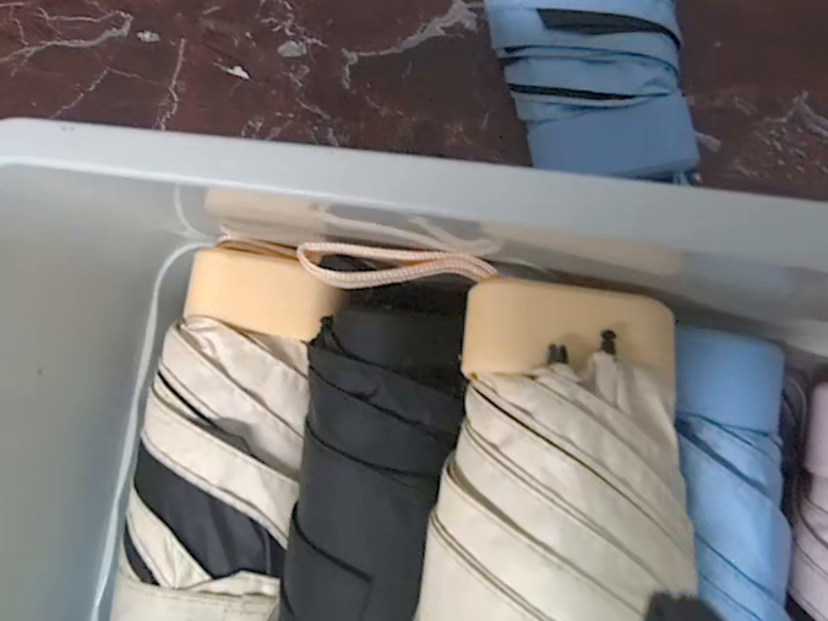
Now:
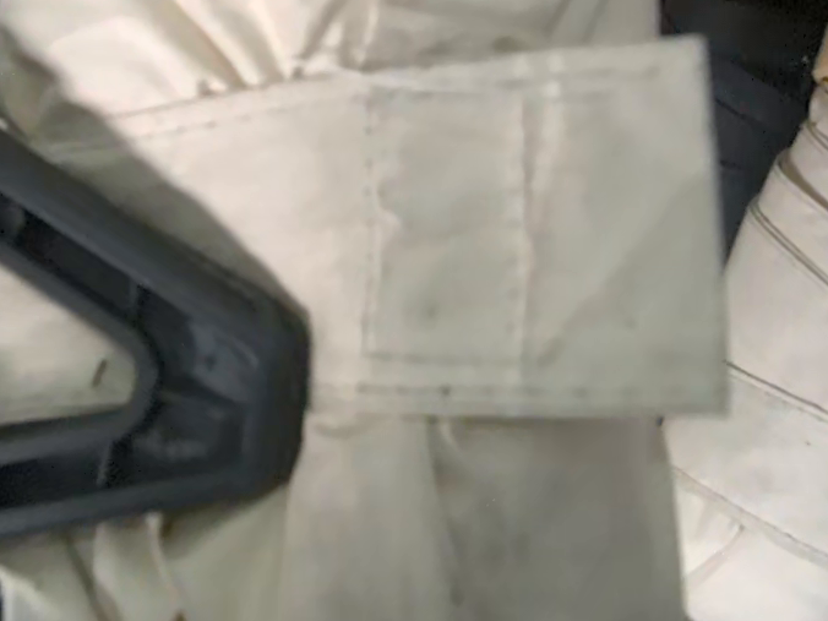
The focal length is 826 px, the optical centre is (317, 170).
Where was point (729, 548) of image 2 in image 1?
out of view
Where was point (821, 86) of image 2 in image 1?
[470, 383]
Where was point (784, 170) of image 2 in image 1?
[451, 474]
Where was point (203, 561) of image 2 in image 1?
out of view
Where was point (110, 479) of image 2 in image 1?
out of view
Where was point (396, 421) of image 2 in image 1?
out of view
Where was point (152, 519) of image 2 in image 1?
out of view
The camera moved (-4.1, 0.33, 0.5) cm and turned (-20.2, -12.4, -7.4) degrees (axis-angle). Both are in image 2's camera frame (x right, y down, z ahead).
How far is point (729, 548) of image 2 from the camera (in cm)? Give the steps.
Same point in image 1: out of view, so can't triangulate
Depth by eye ≈ 19.3 cm
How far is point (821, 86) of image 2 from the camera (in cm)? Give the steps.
Same point in image 1: (470, 383)
Lens distortion: small, but non-square pixels can throw off triangulation
Depth by eye ≈ 20.8 cm
